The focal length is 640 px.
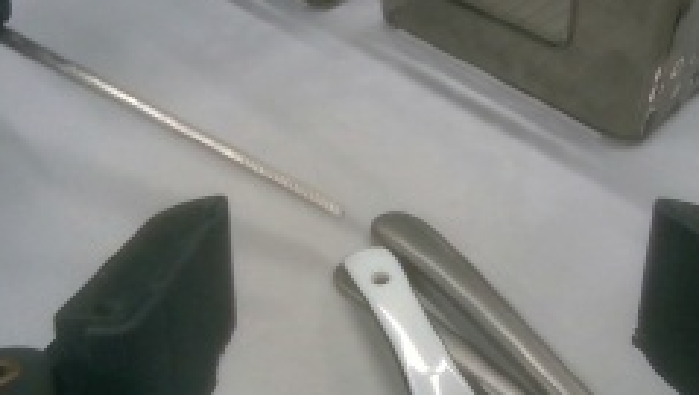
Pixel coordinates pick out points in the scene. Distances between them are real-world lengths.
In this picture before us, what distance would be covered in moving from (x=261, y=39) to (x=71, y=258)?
149 mm

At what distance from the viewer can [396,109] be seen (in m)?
0.280

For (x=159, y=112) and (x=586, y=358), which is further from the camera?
(x=159, y=112)

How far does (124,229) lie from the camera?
251 mm

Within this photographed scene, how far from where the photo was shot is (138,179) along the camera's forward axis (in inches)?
10.58

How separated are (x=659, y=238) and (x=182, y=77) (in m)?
0.264

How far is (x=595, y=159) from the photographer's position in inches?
9.64

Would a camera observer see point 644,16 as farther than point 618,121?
No

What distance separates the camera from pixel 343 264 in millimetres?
222

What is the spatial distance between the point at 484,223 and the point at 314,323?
0.071m

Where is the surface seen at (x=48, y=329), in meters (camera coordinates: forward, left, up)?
(0.223, 0.103, -0.045)

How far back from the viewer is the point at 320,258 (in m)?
0.228

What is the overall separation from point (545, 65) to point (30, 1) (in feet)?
1.017

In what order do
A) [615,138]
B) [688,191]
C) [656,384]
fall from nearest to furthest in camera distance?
[656,384]
[688,191]
[615,138]

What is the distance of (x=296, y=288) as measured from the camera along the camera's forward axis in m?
0.221

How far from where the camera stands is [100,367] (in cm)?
6.6

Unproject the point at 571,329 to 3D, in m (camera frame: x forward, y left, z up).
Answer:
(0.197, -0.070, -0.041)

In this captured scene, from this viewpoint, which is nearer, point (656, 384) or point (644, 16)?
point (656, 384)

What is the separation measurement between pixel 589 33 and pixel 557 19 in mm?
16

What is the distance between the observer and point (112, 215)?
257mm

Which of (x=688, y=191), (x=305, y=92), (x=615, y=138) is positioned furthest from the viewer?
(x=305, y=92)

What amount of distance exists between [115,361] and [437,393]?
5.46 inches

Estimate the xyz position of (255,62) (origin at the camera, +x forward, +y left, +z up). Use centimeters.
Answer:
(31.8, 4.6, 6.7)
